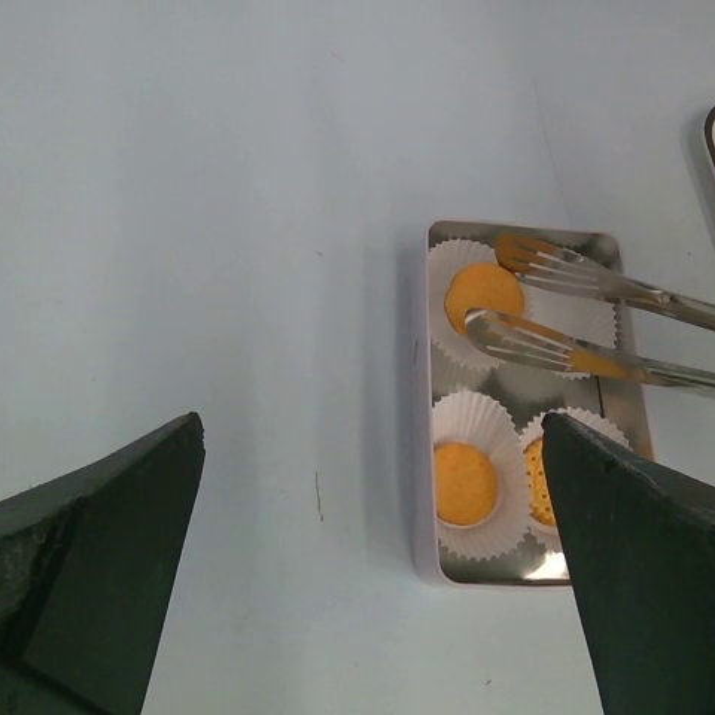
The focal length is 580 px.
> Suppose a robot must pull the cookie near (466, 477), not push it, so it lines up with the image centre. Which side of the cookie should the gripper hold, left or right?
left
> Would at least one of these be false in the camera view: 'the cookie is right of the gripper', 'the gripper is left of the cookie'?
no
